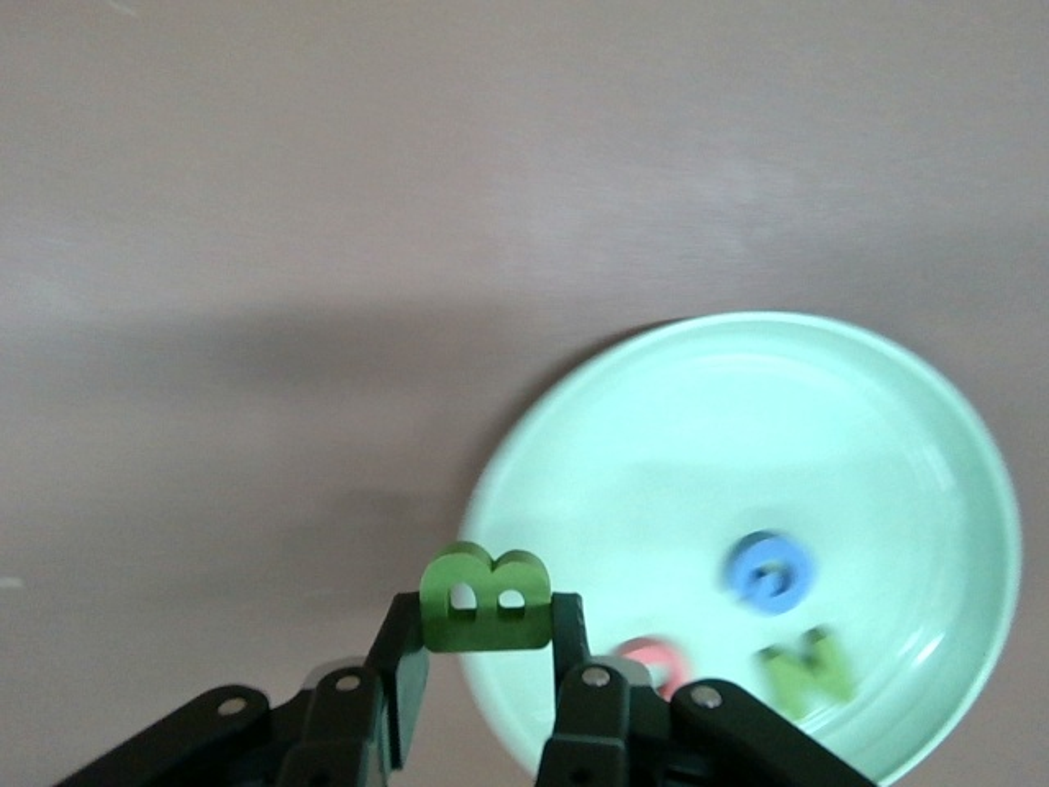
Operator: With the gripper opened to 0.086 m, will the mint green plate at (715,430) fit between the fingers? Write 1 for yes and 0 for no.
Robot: 0
